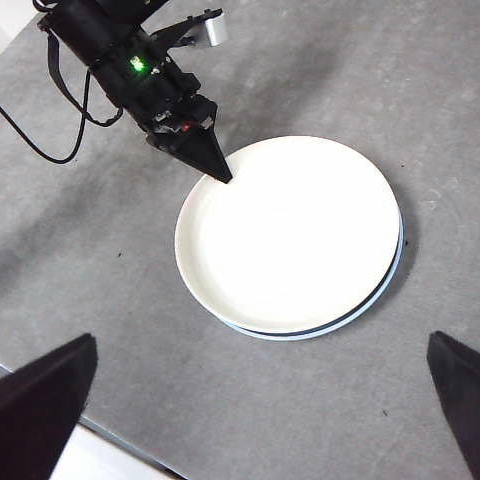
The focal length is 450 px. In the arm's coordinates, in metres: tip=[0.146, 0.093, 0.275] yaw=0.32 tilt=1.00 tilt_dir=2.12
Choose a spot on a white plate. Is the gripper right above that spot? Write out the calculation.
White plate: at (284, 247)
Spot straight below the gripper: (377, 471)
Offset right in the image ≈ -0.060 m
Offset up in the image ≈ 0.192 m
Image right, in the arm's axes = (cos(yaw), sin(yaw)) = (cos(0.32), sin(0.32)) = (0.949, 0.315)
Image up, in the arm's axes = (-sin(yaw), cos(yaw)) = (-0.315, 0.949)
Move = offset right × image right + offset up × image up = -0.060 × (0.949, 0.315) + 0.192 × (-0.315, 0.949) = (-0.117, 0.163) m
Goal = tip + move = (0.146, 0.093) + (-0.117, 0.163) = (0.029, 0.256) m
Length of the move = √((-0.117)² + 0.163²) = 0.201 m
Lined up (within 0.02 m)? 0.201 ≥ 0.02, so no
